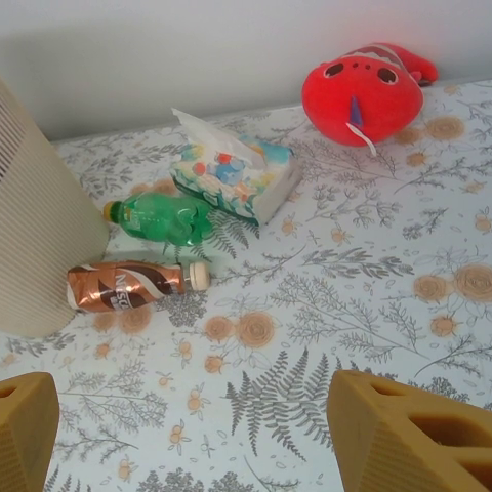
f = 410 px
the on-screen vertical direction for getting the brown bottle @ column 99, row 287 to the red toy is up
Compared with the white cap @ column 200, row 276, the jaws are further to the left in the image.
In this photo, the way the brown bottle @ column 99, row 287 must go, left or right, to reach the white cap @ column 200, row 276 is right.
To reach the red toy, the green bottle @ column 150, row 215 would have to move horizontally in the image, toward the right.
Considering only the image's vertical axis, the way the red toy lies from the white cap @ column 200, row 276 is up.
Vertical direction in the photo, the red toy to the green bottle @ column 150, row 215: down.
